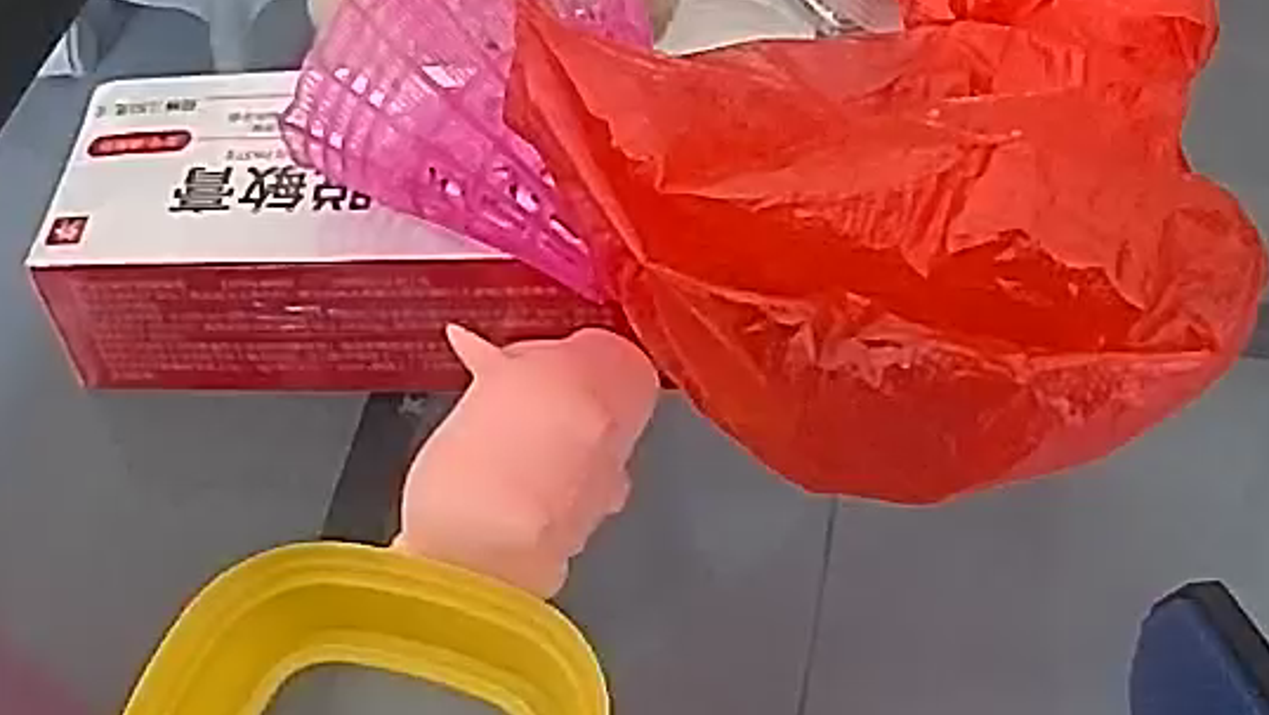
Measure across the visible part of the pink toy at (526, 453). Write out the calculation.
Real size ≈ 3.9 cm
Opposite edges: (490, 576), (560, 339)
Size in the image = √((560 - 490)² + (576 - 339)²) = 247 px
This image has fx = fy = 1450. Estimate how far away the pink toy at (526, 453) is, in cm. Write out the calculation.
Depth = focal length · real size / size in the image = 1450 · 3.9 / 247 = 22.9 cm
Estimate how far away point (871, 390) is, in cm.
15.1
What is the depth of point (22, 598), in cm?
25.0
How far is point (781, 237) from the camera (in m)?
0.15
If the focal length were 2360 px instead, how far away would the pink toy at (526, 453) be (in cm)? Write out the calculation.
Depth = focal length · real size / size in the image = 2360 · 3.9 / 247 = 37.3 cm
